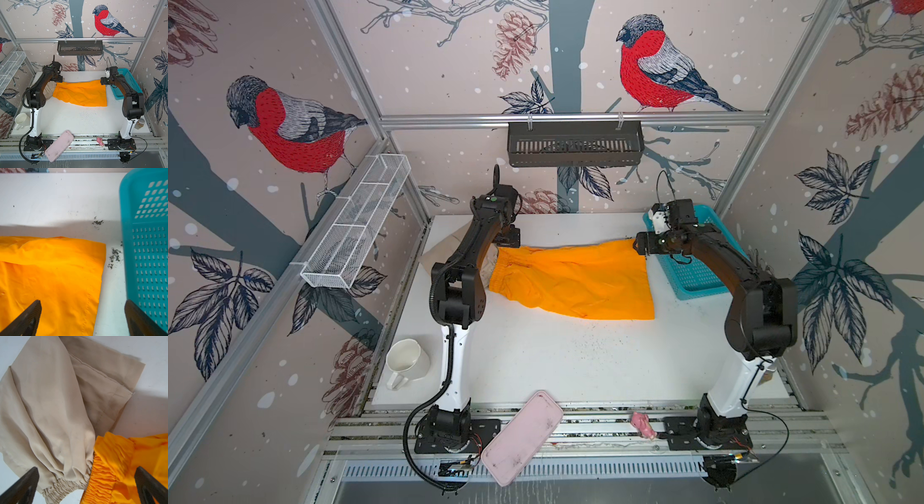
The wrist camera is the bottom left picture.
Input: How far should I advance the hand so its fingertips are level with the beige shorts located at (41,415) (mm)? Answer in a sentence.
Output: The remaining forward travel before the fingers are even with the beige shorts located at (41,415) is 83 mm.
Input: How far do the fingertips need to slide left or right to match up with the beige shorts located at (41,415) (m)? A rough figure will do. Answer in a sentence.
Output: Compared with the fingertips, the beige shorts located at (41,415) sits off to the side by 0.07 m left.
